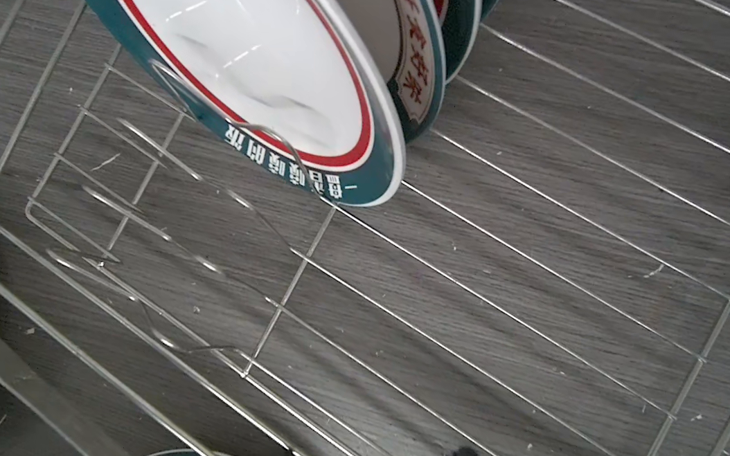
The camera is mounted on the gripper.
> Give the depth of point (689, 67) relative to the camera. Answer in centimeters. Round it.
25 centimeters.
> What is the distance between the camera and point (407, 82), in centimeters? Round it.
18 centimeters.
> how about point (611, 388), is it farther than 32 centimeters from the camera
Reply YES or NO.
NO.
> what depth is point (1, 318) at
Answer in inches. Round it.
13 inches.
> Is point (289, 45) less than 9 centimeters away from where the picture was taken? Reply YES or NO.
NO.
